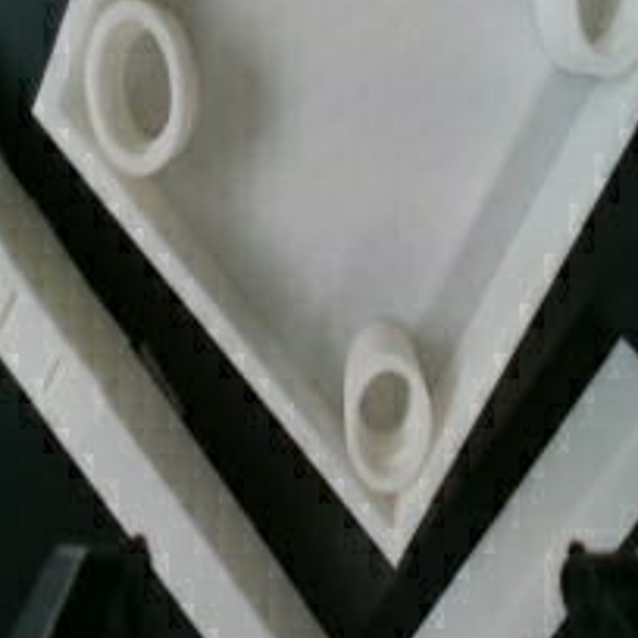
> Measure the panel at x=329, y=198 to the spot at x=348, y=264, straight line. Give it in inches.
0.7 in or so.
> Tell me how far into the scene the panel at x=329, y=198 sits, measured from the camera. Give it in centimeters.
The panel at x=329, y=198 sits about 20.0 cm away.
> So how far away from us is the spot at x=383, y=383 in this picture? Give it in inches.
Its depth is about 8.4 in.
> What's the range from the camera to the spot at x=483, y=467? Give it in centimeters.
22.2 cm or so.
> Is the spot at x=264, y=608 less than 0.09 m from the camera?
No
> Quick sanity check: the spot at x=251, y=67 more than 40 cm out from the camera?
No
